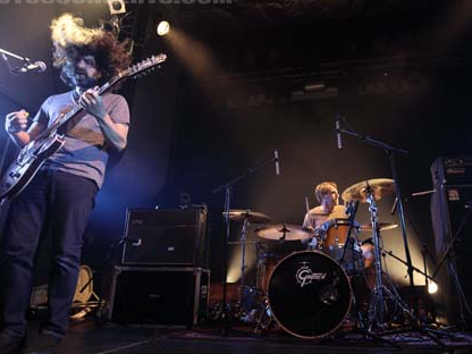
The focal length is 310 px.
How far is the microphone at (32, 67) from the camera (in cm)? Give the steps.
Edge pixels: (12, 68), (46, 65)
Physical span parallel to the image plane ≈ 21.9 cm
Span in pixels = √((46 - 12)² + (68 - 65)²) = 34 px
Distance = focal length · physical span / span in pixels = 310 · 21.9 / 34 = 199.7 cm
